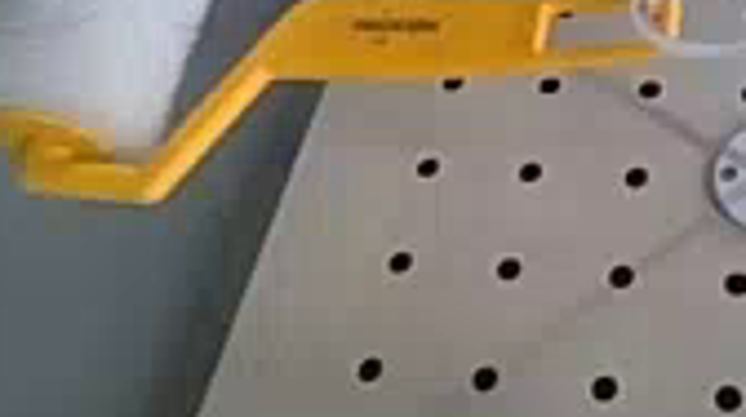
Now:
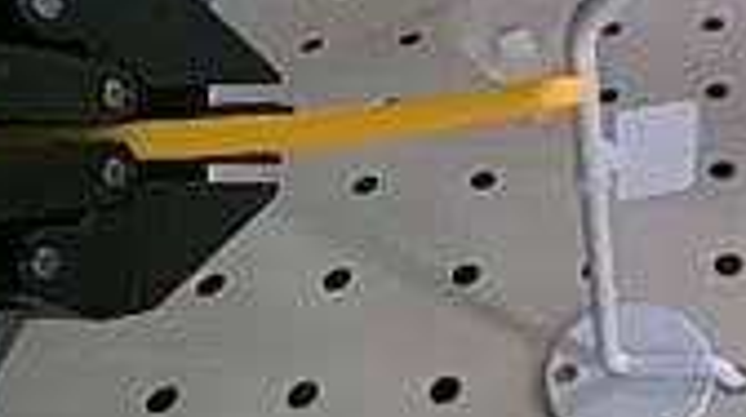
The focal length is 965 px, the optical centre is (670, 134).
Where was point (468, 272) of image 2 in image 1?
[651, 88]
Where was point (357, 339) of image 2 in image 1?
[567, 134]
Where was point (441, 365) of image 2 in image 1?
[633, 159]
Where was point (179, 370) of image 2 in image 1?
[436, 146]
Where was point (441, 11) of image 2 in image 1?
out of view
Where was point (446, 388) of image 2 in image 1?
[637, 176]
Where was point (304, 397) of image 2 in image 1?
[531, 174]
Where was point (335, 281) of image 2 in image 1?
[548, 87]
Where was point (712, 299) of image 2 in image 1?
out of view
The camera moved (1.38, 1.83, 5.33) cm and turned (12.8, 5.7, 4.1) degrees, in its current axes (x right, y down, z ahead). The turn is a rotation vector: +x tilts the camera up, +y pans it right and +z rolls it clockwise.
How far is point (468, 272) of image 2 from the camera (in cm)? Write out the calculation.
In image 1: (651, 88)
Lens distortion: small
Without the rotation = (651, 88) rotated by (-12.8, -5.7, -4.1) degrees = (558, 311)
Shift in x = 558 − 468 = 90 px
Pixels from centre = 558 − 670 = -112 px
Depth = (focal length × move right − pixels from centre × move ahead) / shift = (965 × 1.38 − (-112) × 5.33) / 90 = (1331.7 − (-596.96)) / 90 = 1928.66 / 90 = 21.4 cm
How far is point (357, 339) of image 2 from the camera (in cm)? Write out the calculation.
In image 1: (567, 134)
Lens distortion: small
Without the rotation = (567, 134) rotated by (-12.8, -5.7, -4.1) degrees = (472, 366)
Shift in x = 472 − 357 = 115 px
Pixels from centre = 472 − 670 = -198 px
Depth = (focal length × move right − pixels from centre × move ahead) / shift = (965 × 1.38 − (-198) × 5.33) / 115 = (1331.7 − (-1055.34)) / 115 = 2387.04 / 115 = 20.8 cm
